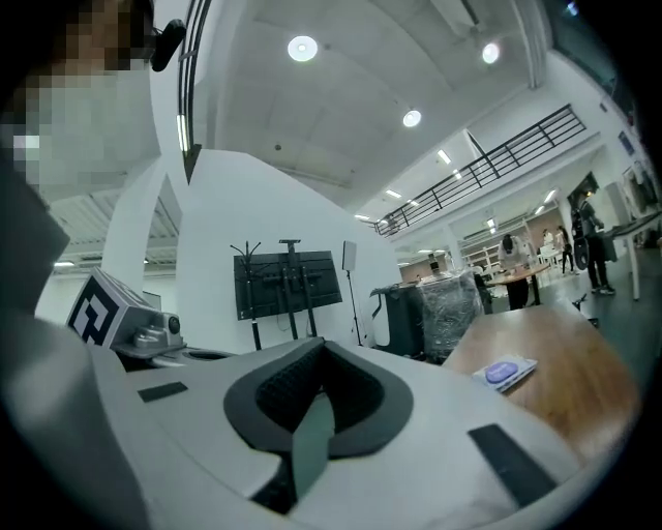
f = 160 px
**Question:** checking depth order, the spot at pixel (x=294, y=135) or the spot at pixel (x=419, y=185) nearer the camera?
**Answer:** the spot at pixel (x=294, y=135)

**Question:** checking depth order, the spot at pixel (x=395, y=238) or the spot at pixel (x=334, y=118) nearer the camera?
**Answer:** the spot at pixel (x=334, y=118)

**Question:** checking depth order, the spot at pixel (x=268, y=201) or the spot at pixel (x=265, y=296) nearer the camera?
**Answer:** the spot at pixel (x=265, y=296)

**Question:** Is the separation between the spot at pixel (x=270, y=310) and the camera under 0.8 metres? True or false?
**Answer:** false

